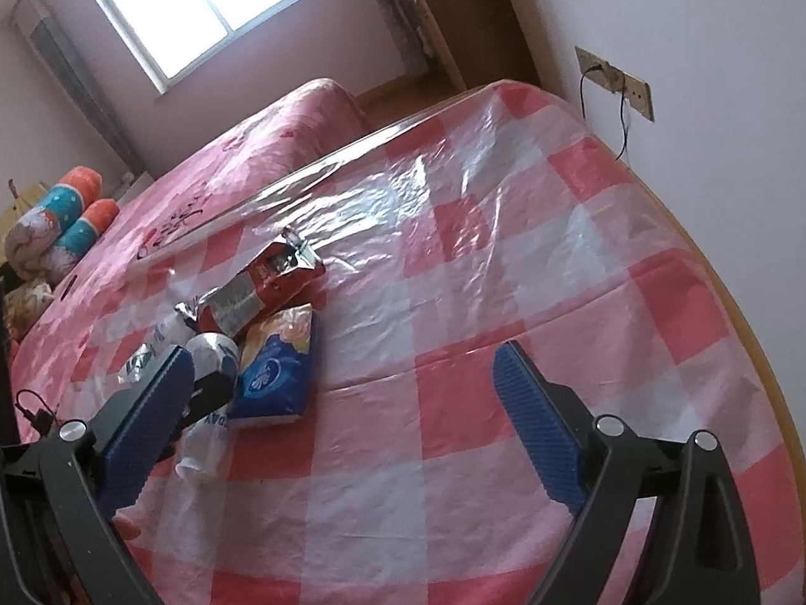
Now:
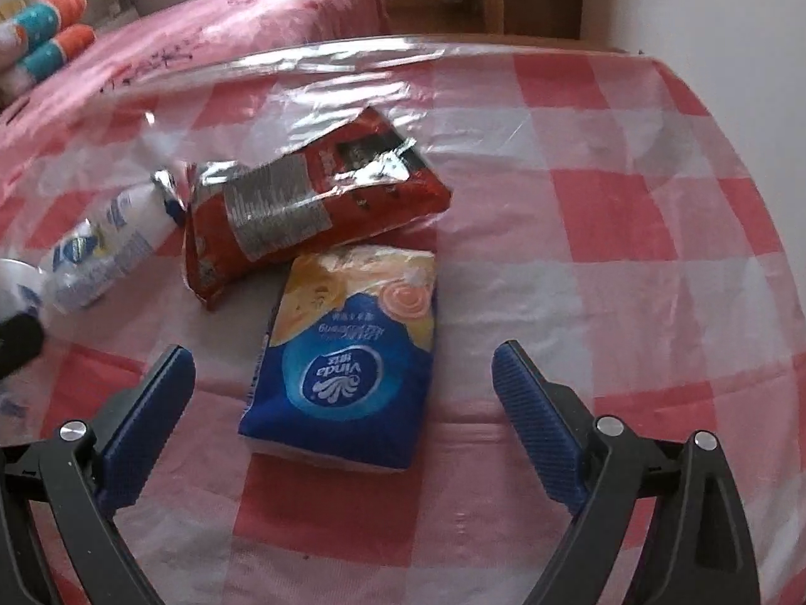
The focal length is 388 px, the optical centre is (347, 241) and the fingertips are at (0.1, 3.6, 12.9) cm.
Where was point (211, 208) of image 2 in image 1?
[205, 315]
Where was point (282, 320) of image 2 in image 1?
[243, 362]
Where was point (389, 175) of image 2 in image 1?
[290, 267]
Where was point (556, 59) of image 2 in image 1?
[416, 131]
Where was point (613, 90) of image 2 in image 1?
[459, 132]
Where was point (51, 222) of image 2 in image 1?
[120, 355]
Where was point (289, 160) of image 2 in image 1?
[240, 277]
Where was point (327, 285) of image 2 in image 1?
[260, 337]
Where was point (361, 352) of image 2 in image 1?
[270, 361]
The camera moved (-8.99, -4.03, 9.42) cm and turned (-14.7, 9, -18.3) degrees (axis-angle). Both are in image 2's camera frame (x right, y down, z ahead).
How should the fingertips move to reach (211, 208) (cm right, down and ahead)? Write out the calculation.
Same point in image 1: (205, 315)
Lens distortion: too large to triangulate
Estimated depth ~ 15.5 cm
Right of the camera ~ -5.7 cm
Down from the camera ~ -1.4 cm
From the fingertips = (right, down, depth) - fingertips = (-5.7, -1.4, 15.5) - (0.1, 3.6, 12.9) = (-5.8, -5.0, 2.6) cm
Would the fingertips close on that exact spot? no
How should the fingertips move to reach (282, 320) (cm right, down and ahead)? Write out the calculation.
Same point in image 1: (243, 362)
Lens distortion: too large to triangulate
Estimated depth ~ 13.0 cm
Right of the camera = (x - centre x) * depth / focal length = (282 - 347) * 13.0 / 388 = -2.2 cm
Down from the camera = (y - centre y) * depth / focal length = (320 - 241) * 13.0 / 388 = 2.6 cm
From the fingertips = (right, down, depth) - fingertips = (-2.2, 2.6, 13.0) - (0.1, 3.6, 12.9) = (-2.3, -1.0, 0.1) cm
Would the fingertips close on that exact spot? maybe
